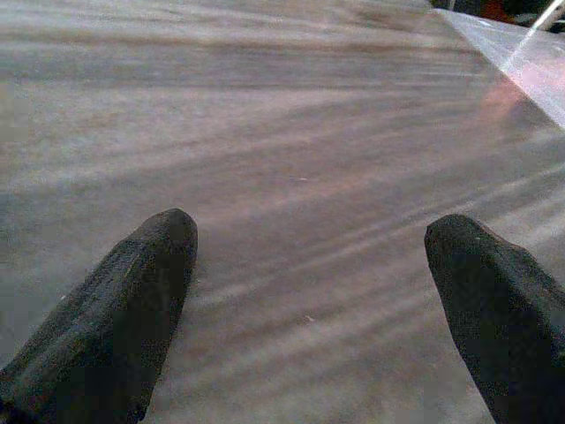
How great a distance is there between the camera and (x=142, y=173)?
11.9cm

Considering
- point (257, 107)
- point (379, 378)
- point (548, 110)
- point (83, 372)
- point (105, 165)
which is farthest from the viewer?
point (548, 110)

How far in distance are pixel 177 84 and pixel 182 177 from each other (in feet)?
0.178

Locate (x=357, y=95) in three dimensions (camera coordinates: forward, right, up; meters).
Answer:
(0.191, 0.041, 0.059)

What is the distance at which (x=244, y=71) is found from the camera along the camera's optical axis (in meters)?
0.175

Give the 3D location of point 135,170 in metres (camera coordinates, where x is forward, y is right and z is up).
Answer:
(0.119, -0.049, 0.012)

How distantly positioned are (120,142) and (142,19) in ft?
0.293

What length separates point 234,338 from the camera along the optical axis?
93 mm

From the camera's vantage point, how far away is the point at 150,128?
5.24 inches

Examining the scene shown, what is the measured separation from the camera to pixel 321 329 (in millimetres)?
102

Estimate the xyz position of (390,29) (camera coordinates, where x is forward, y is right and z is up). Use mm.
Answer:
(265, 81, 132)

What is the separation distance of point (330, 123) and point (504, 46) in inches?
10.80

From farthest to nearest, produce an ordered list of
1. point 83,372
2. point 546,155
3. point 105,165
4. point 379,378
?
point 546,155
point 105,165
point 379,378
point 83,372

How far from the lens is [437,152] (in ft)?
0.582

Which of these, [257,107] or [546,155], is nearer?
[257,107]

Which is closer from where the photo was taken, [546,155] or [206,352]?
[206,352]

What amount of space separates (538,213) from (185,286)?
6.56 inches

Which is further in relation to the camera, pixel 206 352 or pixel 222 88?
pixel 222 88

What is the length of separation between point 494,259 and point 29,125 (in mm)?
141

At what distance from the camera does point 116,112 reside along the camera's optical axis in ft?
0.438

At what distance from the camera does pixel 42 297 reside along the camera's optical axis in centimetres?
8.7

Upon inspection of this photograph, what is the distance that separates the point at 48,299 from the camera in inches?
3.43

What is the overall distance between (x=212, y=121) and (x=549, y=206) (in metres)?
0.167
